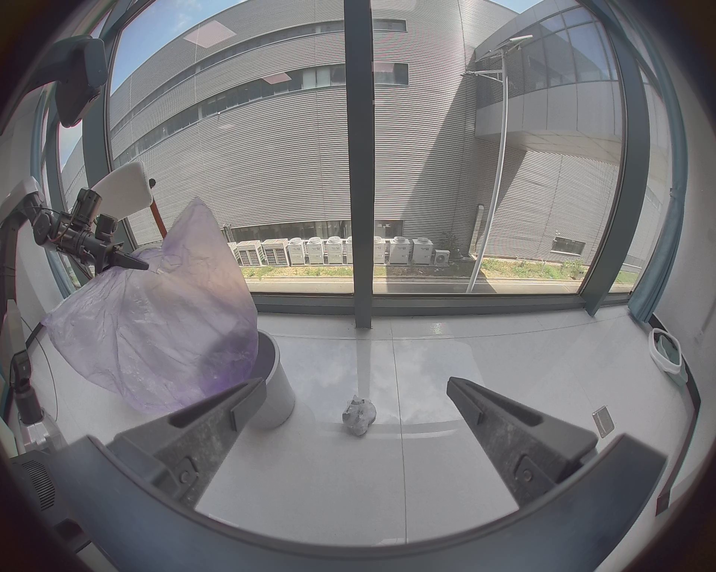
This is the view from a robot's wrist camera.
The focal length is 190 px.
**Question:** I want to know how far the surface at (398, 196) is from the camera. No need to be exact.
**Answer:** 672mm

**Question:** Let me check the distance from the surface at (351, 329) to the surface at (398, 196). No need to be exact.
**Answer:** 554mm

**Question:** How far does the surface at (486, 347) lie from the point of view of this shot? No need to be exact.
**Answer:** 672mm

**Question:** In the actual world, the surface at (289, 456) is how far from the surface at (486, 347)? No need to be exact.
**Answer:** 782mm

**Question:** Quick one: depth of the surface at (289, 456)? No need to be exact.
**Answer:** 401mm

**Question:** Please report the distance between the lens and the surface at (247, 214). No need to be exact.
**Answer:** 730mm

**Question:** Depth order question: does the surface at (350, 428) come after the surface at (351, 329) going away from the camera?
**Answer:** no

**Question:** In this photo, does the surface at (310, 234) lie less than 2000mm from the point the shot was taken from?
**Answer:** yes

